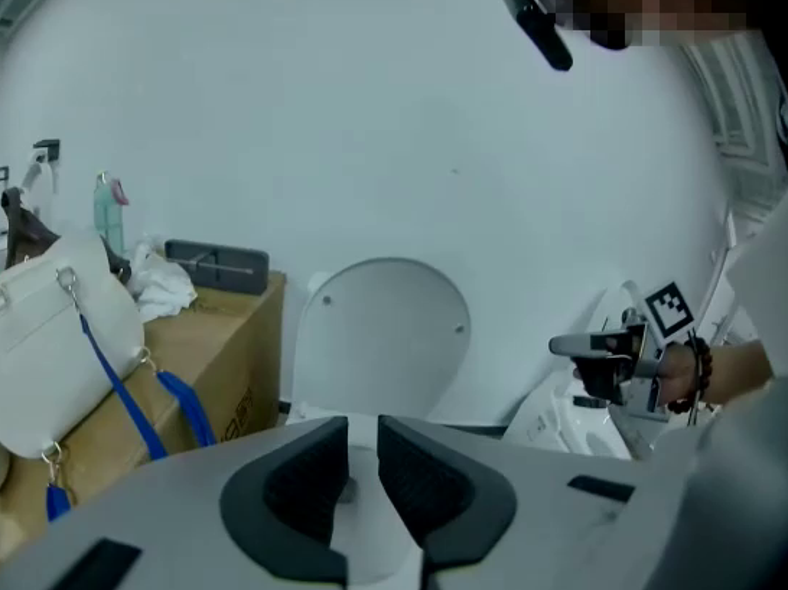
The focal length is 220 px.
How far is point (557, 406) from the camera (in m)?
0.649
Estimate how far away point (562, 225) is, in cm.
54.8
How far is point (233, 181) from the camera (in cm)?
50.4
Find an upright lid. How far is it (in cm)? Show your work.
Pixel: (380, 336)
Edges: (296, 339), (462, 363)
Apparent span = √((462 − 296)² + (363 − 339)²) = 168 px
Actual span ≈ 37.2 cm
Depth = focal length × actual span ÷ apparent span = 220 × 37.2 ÷ 168 = 48.7 cm
